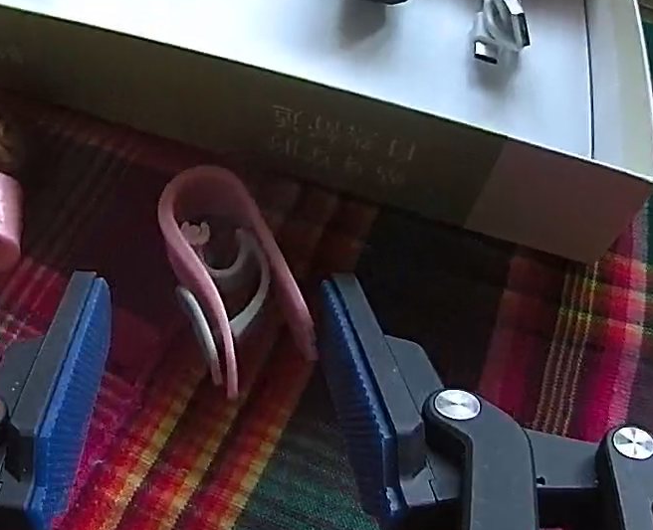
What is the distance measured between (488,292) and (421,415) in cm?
6.6

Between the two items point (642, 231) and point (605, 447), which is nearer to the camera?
point (605, 447)

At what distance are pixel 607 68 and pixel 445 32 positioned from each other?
5.5cm

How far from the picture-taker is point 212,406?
129 mm

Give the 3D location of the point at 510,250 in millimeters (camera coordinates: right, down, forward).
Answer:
(47, -2, 152)

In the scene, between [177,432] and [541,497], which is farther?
[177,432]

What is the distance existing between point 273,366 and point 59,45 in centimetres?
9.4

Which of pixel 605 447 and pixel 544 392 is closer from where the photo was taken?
pixel 605 447

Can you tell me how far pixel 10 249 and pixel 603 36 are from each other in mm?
185

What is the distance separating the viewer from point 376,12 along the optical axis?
0.620 feet

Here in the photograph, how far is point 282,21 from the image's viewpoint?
184 millimetres

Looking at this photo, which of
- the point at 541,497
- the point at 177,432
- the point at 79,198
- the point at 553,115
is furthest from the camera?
the point at 553,115

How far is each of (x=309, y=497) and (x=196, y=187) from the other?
0.234 ft

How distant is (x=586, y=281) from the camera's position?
0.492 ft

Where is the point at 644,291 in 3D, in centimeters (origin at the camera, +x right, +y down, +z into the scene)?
(8.5, 1.1, 14.9)

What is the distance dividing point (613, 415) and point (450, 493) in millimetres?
78

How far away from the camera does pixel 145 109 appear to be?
5.81 inches

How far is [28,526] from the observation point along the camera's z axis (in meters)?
0.07

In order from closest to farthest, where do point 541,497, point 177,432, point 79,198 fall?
point 541,497, point 177,432, point 79,198

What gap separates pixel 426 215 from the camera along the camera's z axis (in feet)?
0.50

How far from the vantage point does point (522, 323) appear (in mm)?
144

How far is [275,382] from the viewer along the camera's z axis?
0.13m

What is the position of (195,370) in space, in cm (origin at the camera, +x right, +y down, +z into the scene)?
(-2.8, 2.4, 13.2)
